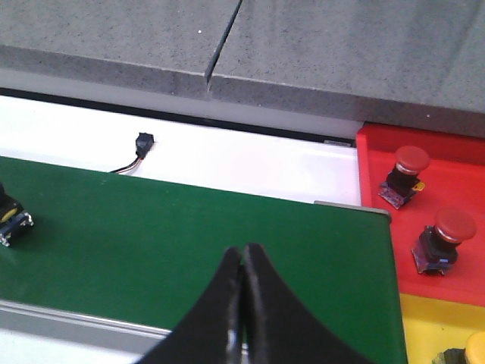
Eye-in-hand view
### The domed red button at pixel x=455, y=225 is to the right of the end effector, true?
Yes.

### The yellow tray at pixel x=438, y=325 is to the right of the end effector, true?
Yes.

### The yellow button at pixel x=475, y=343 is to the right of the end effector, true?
Yes.

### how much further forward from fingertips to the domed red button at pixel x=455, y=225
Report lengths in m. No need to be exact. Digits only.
0.23

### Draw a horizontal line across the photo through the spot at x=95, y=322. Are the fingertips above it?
Yes.

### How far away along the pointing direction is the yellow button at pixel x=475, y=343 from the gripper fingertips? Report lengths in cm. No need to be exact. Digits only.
13

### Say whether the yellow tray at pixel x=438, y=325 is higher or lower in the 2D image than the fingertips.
Lower.

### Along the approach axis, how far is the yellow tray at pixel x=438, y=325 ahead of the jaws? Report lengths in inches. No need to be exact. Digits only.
8

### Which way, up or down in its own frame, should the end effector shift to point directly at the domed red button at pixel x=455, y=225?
down

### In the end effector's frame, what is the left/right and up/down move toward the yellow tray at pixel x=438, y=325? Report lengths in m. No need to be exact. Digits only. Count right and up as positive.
0.19, -0.20

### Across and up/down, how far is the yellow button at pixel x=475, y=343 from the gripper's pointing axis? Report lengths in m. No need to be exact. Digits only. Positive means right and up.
0.18, -0.15

